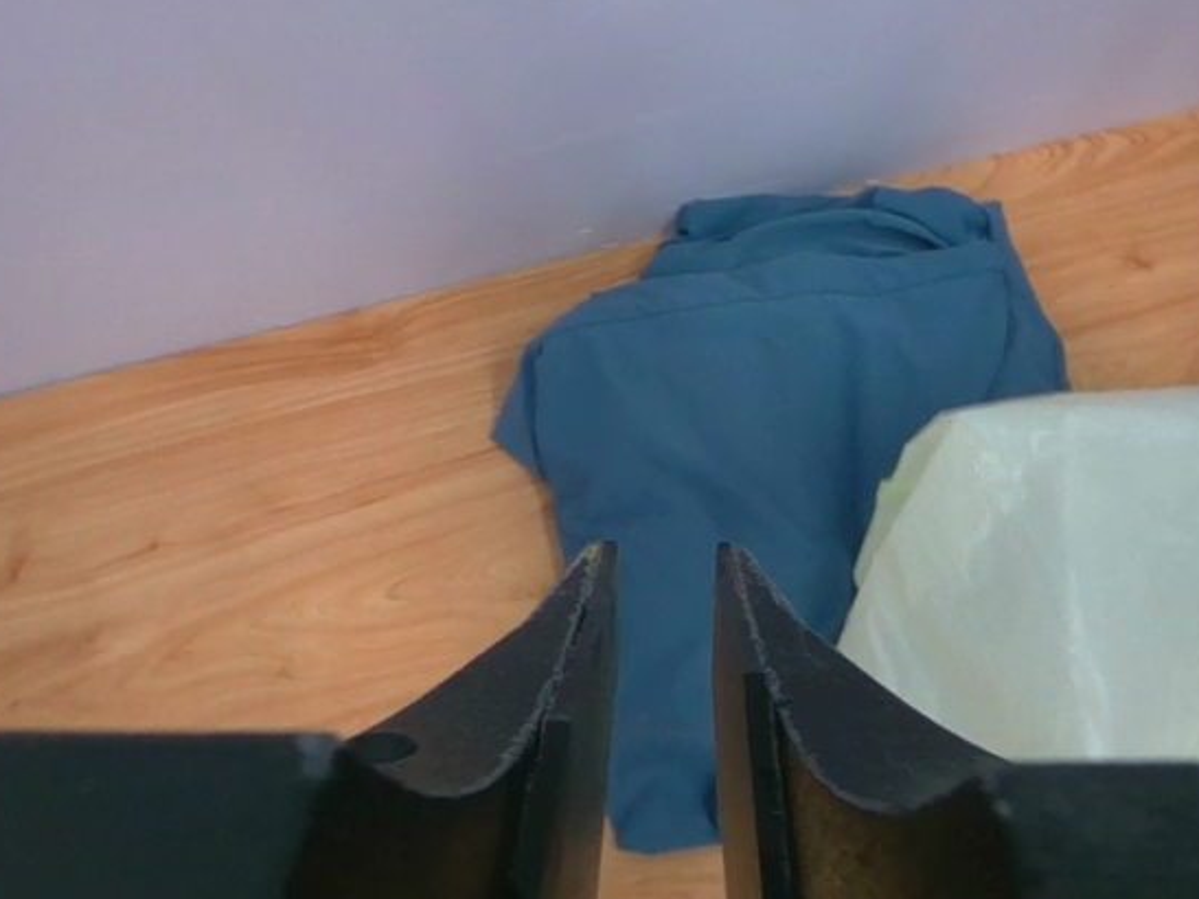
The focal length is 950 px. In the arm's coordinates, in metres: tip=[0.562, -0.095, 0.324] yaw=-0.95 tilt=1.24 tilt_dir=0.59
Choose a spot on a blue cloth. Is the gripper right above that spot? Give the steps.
Blue cloth: at (726, 393)
Spot straight below the gripper: (614, 725)
Offset right in the image: about 0.046 m
Offset up in the image: about 0.147 m
Image right, in the arm's axes = (cos(yaw), sin(yaw)) = (cos(-0.95), sin(-0.95)) = (0.582, -0.813)
Image up, in the arm's axes = (-sin(yaw), cos(yaw)) = (0.813, 0.582)
Move = offset right * image right + offset up * image up = 0.046 * (0.582, -0.813) + 0.147 * (0.813, 0.582) = (0.146, 0.048) m
New position = tip + move = (0.562, -0.095) + (0.146, 0.048) = (0.708, -0.047) m
Distance to move = sqrt(0.146^2 + 0.048^2) = 0.154 m
Lined up (within 0.02 m)? 0.154 >= 0.02, so no
